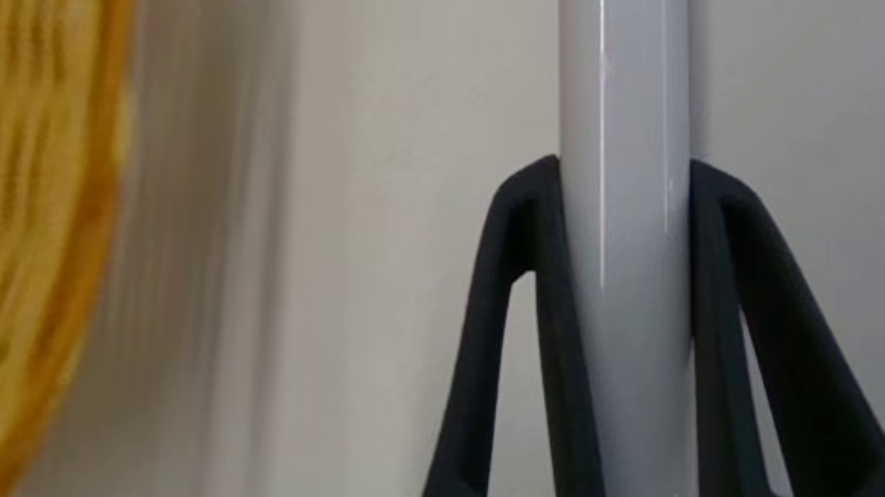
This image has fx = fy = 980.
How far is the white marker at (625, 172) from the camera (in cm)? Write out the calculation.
Real size: about 1.6 cm
Opposite edges: (562, 174), (690, 170)
Size in pixels = sqrt((690 - 562)^2 + (174 - 170)^2) = 128 px
Distance from the camera = focal length * real size / size in pixels = 980 * 1.6 / 128 = 12.2 cm
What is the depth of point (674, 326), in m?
0.121
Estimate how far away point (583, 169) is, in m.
0.123
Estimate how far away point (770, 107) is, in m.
0.159
